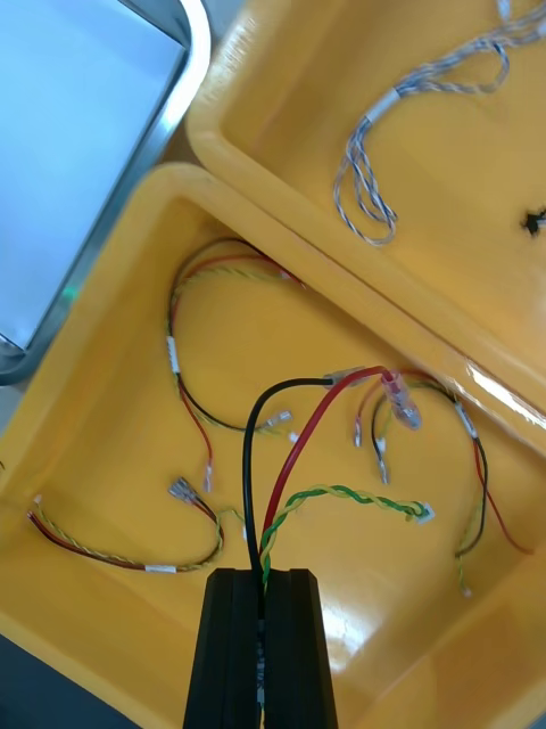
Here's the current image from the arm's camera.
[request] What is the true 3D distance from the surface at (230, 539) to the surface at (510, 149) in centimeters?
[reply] 30.0
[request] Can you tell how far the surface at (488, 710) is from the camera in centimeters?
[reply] 26.7
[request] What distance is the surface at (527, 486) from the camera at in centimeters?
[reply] 28.8
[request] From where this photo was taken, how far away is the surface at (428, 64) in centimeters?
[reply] 23.7
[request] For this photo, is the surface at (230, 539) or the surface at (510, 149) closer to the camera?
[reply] surface at (510, 149)
